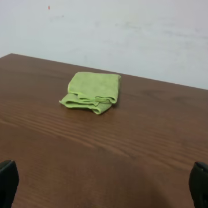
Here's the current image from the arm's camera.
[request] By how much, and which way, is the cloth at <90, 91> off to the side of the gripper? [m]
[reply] 0.026 meters to the left.
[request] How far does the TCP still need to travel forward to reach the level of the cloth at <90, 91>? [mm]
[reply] 344 millimeters.
